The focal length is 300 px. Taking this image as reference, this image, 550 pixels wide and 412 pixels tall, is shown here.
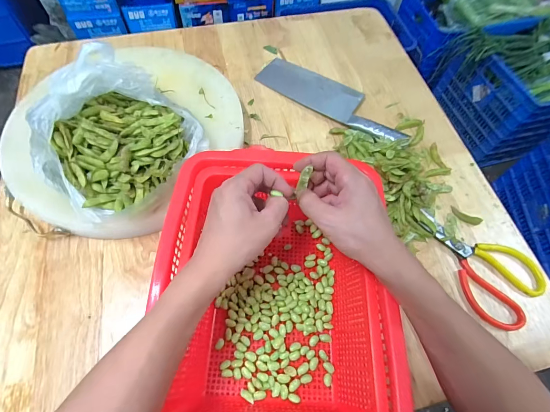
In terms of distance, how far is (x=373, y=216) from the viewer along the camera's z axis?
11.75 inches

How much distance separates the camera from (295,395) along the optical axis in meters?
0.35

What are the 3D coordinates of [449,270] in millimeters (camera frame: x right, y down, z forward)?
(255, 94, 443)

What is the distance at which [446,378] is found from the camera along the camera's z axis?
304mm

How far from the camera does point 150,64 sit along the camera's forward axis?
0.55 meters

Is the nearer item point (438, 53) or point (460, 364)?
point (460, 364)

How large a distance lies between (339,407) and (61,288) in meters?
0.38

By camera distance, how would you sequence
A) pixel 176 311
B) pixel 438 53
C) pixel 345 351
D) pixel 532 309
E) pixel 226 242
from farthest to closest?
pixel 438 53 → pixel 532 309 → pixel 345 351 → pixel 226 242 → pixel 176 311

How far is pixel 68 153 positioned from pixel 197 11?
1359 millimetres

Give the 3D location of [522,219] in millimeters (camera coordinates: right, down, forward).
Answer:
(944, 53, 1154)

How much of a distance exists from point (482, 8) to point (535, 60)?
0.35 metres

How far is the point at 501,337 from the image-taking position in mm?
405

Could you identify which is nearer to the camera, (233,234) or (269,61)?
(233,234)

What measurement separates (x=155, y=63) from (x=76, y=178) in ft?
0.86

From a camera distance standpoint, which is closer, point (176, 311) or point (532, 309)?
point (176, 311)

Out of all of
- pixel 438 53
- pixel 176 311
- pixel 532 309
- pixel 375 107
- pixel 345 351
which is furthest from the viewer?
pixel 438 53

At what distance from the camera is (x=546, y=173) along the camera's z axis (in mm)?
1070

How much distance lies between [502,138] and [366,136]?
1.16m

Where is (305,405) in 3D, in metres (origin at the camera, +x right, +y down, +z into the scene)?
(0.034, 0.228, 0.347)

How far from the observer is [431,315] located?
29.4cm

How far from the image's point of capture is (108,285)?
41.5cm

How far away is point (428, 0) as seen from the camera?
1715mm

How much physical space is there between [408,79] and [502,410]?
1.876ft
